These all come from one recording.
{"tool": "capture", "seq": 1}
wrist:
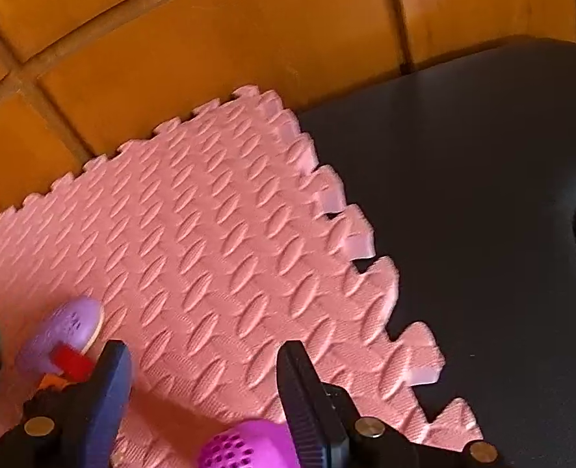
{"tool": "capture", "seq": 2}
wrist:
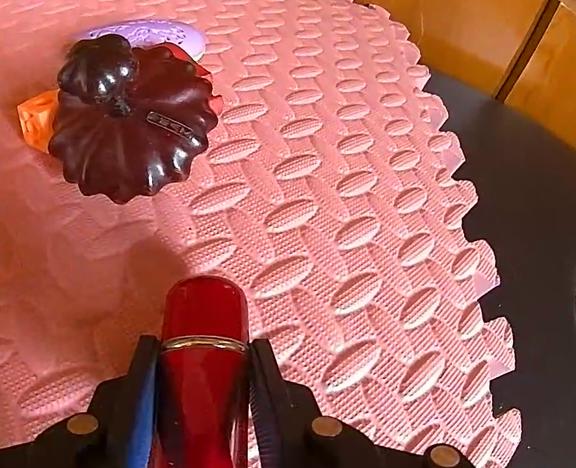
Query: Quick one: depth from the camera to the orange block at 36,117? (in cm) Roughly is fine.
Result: About 14 cm from the camera.
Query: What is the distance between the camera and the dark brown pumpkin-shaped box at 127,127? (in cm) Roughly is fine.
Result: The camera is 12 cm from the dark brown pumpkin-shaped box at 127,127.
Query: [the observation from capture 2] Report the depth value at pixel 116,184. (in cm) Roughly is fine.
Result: Pixel 116,184 sits about 13 cm away.
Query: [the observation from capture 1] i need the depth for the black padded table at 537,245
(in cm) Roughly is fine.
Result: The camera is 21 cm from the black padded table at 537,245.
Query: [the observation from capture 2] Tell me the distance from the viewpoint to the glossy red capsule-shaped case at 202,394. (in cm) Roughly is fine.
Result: Looks like 10 cm.
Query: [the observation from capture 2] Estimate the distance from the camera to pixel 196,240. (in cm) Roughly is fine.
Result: The depth is 15 cm.
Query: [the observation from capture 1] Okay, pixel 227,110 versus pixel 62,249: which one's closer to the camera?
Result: Pretty sure it's pixel 62,249.
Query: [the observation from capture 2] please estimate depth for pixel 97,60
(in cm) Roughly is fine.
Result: I'd estimate 10 cm.
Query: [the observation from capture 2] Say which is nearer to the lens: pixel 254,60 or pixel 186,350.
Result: The nearer one is pixel 186,350.
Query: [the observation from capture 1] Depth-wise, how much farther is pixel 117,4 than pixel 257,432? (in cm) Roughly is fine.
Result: Estimated 15 cm.
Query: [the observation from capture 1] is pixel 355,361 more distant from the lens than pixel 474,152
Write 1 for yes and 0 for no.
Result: 0
